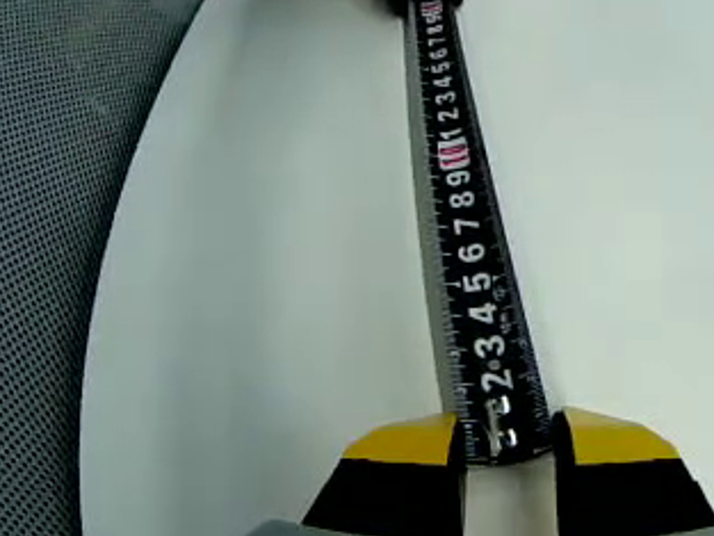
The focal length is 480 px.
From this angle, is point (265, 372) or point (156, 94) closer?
point (265, 372)

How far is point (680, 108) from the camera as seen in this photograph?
0.156 metres

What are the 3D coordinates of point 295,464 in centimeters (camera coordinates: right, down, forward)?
(-2.2, 6.0, 14.1)

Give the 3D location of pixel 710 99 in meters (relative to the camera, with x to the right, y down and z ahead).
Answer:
(0.146, -0.069, 0.154)

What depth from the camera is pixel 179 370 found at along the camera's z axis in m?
0.167

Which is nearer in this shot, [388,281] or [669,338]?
[669,338]

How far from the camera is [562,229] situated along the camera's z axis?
15.0cm

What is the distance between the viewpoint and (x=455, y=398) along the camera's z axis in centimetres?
12.4

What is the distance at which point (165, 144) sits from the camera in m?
0.232

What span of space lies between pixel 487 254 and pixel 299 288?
2.60 inches

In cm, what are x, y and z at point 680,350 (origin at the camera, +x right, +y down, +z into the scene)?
(9.3, 2.8, 11.9)

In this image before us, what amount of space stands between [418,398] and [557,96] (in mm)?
132

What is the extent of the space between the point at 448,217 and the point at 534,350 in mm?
51

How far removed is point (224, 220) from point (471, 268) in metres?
0.106

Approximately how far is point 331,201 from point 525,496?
12.1 cm

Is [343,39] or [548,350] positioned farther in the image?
[343,39]

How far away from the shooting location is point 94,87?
0.823ft

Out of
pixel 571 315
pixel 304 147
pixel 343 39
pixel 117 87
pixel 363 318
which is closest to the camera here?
pixel 571 315

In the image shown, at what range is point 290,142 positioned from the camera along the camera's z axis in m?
0.205

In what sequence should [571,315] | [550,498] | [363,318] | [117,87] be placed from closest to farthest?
1. [550,498]
2. [571,315]
3. [363,318]
4. [117,87]

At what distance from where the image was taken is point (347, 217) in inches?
6.95

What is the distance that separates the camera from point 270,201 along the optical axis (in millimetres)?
191

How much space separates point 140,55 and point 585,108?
278mm
